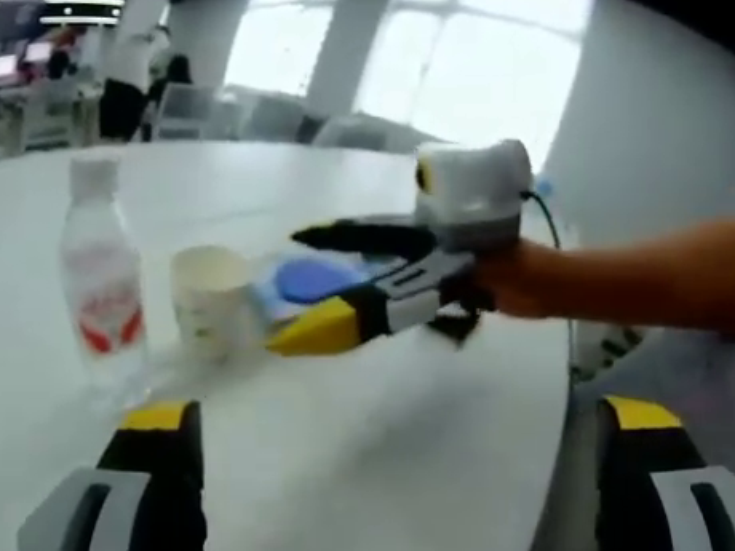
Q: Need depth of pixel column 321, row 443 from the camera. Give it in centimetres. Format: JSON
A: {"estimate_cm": 23.1}
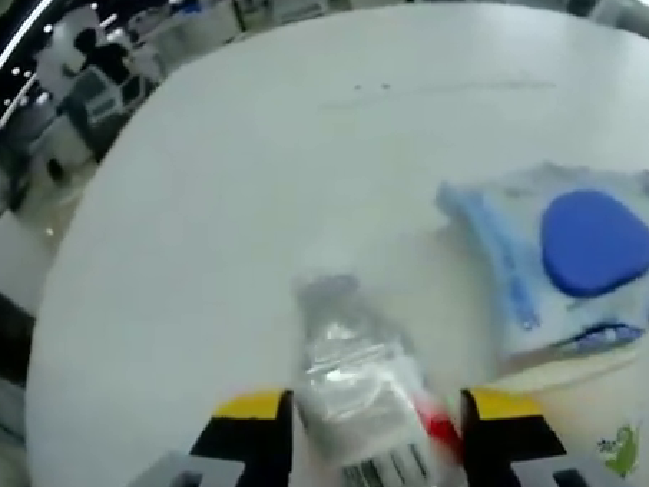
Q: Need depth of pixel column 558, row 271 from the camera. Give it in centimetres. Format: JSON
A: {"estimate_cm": 13.3}
